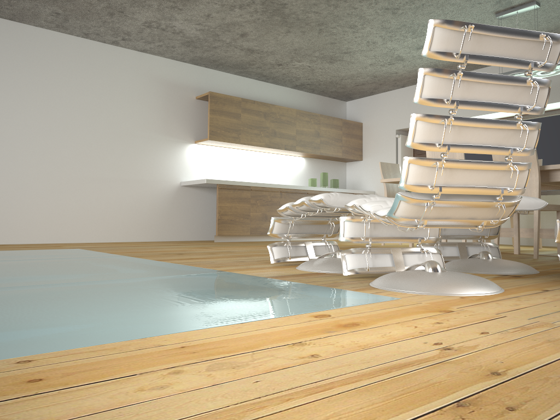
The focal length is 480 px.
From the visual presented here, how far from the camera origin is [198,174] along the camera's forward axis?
6.76 metres

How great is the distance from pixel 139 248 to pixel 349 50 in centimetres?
353

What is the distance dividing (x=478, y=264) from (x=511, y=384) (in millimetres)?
2020

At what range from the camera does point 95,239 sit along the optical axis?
5.83m

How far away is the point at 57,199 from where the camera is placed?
18.2ft

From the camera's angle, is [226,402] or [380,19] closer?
[226,402]

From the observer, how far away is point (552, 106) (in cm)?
624

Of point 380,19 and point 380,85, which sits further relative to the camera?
point 380,85

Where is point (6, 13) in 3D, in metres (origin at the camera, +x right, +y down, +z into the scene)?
(-2.90, -1.93, 5.15)

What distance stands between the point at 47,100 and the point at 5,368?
209 inches

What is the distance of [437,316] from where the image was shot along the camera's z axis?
4.64 feet

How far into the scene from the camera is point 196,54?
6.37 m

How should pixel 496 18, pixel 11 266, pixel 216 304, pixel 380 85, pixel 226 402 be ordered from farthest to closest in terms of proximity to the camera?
pixel 380 85
pixel 496 18
pixel 11 266
pixel 216 304
pixel 226 402

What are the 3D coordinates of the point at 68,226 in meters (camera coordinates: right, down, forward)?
(-2.46, 0.36, 5.63)

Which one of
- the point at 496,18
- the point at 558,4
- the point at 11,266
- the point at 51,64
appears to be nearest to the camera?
the point at 11,266

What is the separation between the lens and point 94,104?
5871 mm

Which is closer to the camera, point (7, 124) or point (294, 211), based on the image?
point (294, 211)

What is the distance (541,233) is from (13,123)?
554 cm

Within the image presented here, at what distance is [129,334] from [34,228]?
4.87 m

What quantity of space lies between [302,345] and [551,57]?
1.45 m

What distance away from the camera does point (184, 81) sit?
21.9 ft

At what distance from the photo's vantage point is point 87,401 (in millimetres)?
726

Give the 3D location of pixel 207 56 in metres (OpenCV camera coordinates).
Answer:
(-0.96, -1.84, 6.42)
